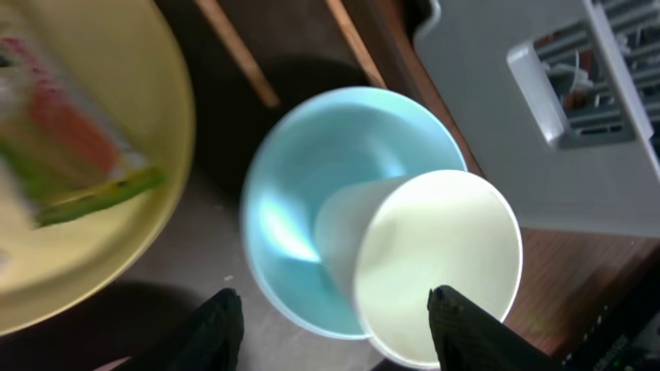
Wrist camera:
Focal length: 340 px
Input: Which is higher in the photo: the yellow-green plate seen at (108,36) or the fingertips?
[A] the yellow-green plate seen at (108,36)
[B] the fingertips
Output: [A]
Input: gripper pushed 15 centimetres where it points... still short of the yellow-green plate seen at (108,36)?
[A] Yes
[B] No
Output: [B]
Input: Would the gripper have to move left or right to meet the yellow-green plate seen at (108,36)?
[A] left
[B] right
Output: [A]
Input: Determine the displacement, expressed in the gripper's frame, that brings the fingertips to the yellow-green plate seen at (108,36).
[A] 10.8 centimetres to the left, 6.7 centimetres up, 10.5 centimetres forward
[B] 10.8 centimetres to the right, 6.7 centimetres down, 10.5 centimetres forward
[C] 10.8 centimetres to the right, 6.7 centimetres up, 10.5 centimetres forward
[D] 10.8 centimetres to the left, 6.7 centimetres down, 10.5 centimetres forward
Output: [A]
